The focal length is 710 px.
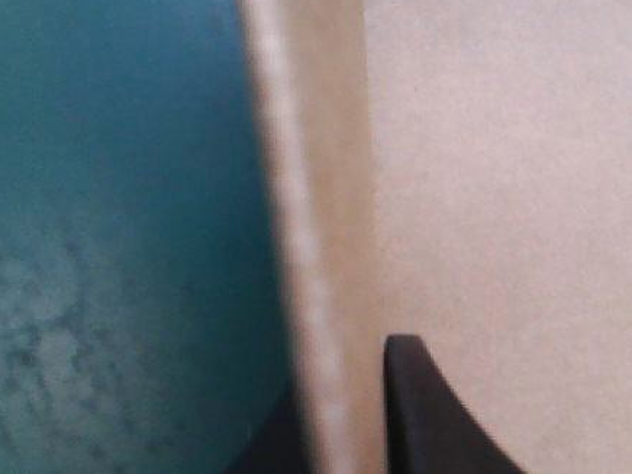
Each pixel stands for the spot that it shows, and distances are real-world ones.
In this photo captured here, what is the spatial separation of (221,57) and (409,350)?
0.246 ft

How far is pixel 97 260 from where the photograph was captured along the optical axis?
15.9cm

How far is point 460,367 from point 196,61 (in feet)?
0.278

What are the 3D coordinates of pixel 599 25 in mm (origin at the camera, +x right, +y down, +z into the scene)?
(57, -42, 139)

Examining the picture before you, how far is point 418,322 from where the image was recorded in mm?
151

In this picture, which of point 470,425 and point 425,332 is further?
point 425,332

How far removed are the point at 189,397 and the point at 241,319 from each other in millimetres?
22

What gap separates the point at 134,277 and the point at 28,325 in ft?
0.083

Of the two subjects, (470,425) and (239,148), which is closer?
(470,425)

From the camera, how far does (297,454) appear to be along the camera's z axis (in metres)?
0.083

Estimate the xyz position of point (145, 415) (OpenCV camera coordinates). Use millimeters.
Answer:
(-38, 40, 166)

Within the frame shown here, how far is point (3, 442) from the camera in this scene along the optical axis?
16.9 centimetres

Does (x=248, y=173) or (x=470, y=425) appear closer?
(x=470, y=425)

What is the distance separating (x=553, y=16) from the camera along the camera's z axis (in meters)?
0.139

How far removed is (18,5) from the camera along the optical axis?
0.486 ft

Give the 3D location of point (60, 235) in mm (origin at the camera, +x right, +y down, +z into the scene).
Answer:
(-54, 0, 158)

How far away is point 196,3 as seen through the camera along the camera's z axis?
0.146m

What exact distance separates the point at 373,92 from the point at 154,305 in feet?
0.218

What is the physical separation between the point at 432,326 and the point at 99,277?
7.3 centimetres

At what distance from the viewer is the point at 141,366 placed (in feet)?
0.537

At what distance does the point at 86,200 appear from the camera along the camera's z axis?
0.156m
